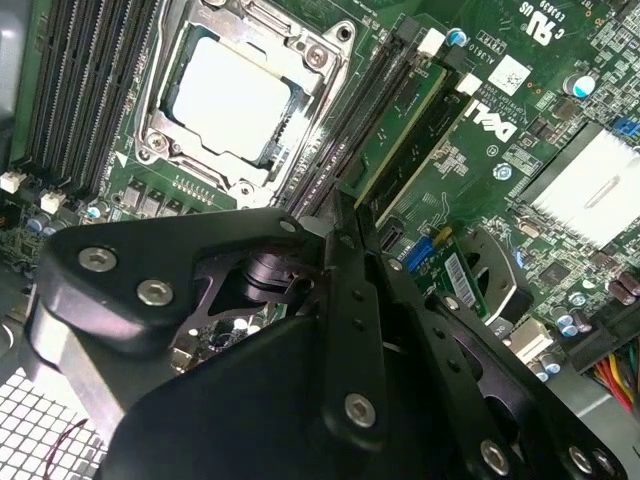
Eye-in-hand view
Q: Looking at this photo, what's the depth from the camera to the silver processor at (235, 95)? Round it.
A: Close to 17 cm.
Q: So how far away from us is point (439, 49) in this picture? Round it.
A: About 15 cm from the camera.
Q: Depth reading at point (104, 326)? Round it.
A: Its depth is about 7 cm.
